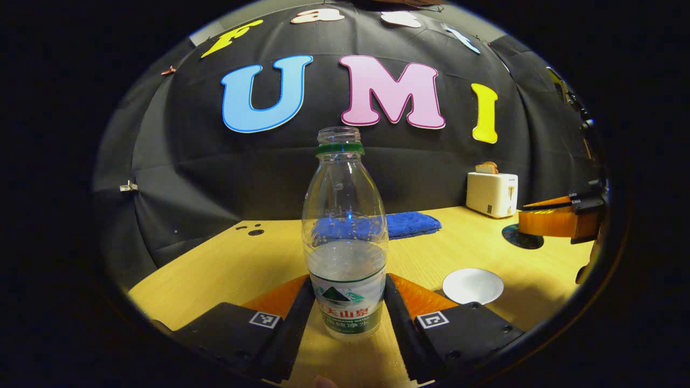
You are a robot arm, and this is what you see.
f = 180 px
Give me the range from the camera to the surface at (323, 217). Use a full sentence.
Measured from the camera, the surface at (323, 217) is 9.8 centimeters away.
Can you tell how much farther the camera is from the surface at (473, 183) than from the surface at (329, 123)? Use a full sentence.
Relative to the surface at (329, 123), the surface at (473, 183) is further back by 9.3 centimeters.
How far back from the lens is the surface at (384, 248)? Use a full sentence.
Relative to the camera, the surface at (384, 248) sits at a depth of 10.6 centimeters.
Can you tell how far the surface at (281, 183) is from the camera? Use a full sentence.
The camera is separated from the surface at (281, 183) by 50.8 centimeters.
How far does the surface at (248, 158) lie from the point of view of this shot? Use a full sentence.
Measured from the camera, the surface at (248, 158) is 45.9 centimeters away.
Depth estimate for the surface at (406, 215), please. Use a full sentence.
From the look of it, the surface at (406, 215) is 47.5 centimeters from the camera.
